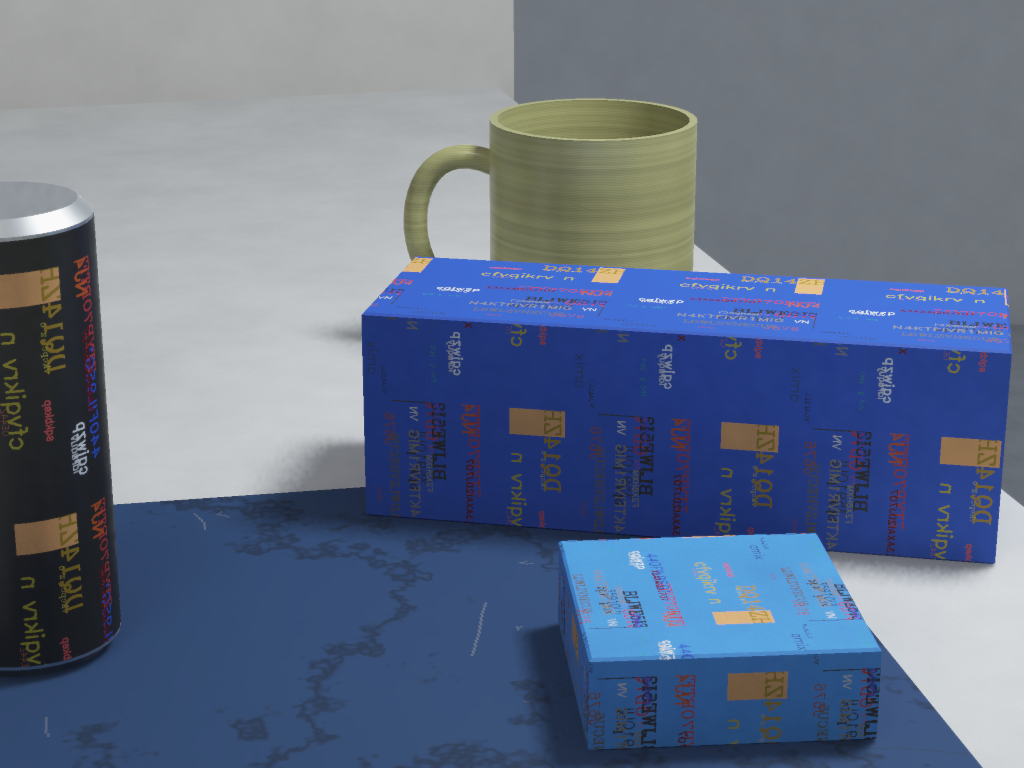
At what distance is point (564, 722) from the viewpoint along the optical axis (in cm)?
57.6

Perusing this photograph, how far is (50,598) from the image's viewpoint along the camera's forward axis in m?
0.594

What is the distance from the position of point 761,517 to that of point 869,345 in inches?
2.70

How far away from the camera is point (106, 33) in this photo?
4.501 ft

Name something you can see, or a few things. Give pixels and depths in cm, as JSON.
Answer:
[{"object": "box", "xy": [714, 642], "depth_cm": 56.1}]

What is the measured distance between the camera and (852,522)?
68.2 cm

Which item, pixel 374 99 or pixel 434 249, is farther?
pixel 374 99

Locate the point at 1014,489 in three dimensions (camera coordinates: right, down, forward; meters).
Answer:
(0.651, 0.137, 2.738)

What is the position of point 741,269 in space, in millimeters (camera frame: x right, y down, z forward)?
(378, -188, 3475)

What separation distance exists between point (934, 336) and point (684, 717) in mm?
174

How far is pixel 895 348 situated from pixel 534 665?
0.155m

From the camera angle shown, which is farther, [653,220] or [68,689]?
[653,220]

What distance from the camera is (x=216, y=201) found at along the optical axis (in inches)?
44.76

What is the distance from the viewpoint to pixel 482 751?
561mm

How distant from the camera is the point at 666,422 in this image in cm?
68.4

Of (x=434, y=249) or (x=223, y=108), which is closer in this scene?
(x=434, y=249)

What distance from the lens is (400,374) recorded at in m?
0.697

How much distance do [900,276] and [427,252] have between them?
8.671 feet
